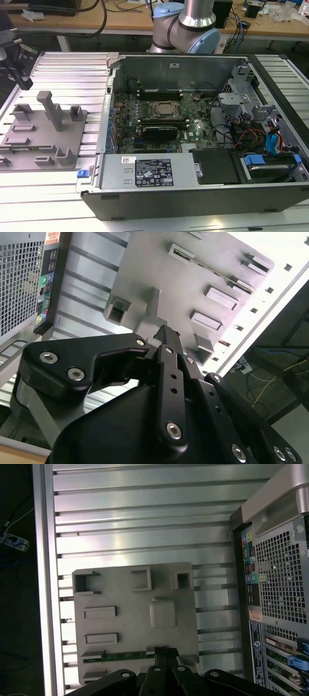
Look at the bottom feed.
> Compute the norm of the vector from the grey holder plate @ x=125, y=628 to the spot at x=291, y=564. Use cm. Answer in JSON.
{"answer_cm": 26.6}
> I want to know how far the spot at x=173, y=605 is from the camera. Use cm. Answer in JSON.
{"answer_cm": 20.8}
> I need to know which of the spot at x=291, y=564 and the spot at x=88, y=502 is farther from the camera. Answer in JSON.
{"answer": "spot at x=88, y=502"}
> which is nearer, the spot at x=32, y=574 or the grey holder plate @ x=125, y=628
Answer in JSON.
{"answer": "grey holder plate @ x=125, y=628"}
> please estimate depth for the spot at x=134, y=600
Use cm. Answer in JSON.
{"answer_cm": 34.3}
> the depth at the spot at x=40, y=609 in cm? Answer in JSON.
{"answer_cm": 34.7}
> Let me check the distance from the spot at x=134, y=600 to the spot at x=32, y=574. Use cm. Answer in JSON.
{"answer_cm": 108.5}
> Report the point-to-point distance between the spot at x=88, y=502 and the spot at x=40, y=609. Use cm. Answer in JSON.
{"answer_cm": 21.5}
